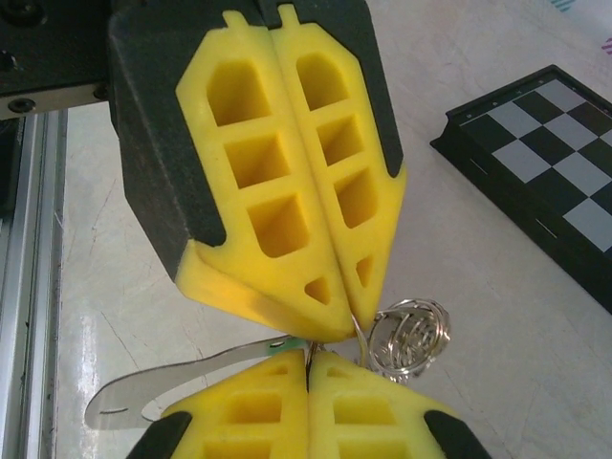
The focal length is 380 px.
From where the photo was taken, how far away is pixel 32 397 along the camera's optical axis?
0.787 feet

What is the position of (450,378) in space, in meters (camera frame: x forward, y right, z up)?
(0.270, 0.108, -0.107)

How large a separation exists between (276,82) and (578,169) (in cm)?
37.7

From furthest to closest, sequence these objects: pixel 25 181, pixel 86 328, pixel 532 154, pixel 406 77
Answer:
pixel 406 77
pixel 532 154
pixel 25 181
pixel 86 328

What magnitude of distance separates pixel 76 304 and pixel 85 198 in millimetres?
97

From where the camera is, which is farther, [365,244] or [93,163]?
[93,163]

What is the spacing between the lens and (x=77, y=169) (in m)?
0.334

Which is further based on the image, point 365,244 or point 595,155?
point 595,155

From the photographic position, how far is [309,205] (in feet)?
0.229

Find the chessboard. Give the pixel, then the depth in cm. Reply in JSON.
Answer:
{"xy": [540, 182], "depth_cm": 32.7}

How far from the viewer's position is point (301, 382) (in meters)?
0.074

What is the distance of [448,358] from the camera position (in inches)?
10.93

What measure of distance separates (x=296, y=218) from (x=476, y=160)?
0.335 m

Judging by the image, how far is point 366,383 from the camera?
74mm

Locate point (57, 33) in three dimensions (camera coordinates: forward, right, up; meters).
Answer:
(0.069, -0.045, 0.037)

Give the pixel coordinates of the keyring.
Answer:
(409, 337)

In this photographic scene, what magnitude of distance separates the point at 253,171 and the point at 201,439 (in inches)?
1.83

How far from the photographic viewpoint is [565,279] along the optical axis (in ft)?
1.062

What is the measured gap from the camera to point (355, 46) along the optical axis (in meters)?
0.076
